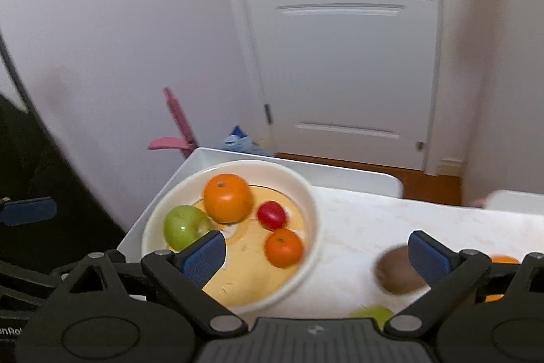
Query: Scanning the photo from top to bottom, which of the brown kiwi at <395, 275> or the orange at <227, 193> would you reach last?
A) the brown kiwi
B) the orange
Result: A
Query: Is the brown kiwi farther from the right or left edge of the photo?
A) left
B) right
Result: A
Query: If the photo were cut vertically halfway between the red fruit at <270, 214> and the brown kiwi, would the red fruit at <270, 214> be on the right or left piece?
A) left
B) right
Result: A
